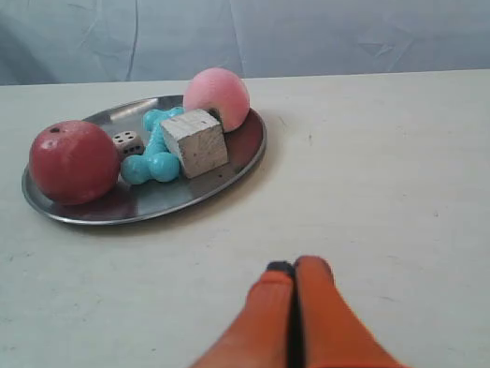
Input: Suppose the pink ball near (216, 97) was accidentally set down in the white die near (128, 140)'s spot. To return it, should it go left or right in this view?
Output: right
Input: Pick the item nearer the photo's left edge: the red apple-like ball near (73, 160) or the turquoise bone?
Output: the red apple-like ball
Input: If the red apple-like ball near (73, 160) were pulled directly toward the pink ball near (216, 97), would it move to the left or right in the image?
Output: right
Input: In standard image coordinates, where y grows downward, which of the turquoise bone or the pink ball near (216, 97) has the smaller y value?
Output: the pink ball
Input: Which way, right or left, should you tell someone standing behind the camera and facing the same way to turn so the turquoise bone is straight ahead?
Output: left
